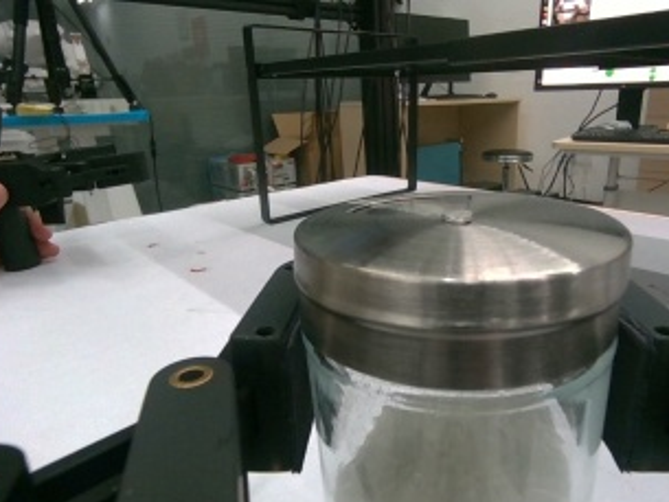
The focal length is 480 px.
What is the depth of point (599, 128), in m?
1.680
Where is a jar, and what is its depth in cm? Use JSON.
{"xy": [463, 283], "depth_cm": 6.1}
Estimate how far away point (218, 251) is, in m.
0.405
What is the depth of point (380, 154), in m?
1.536
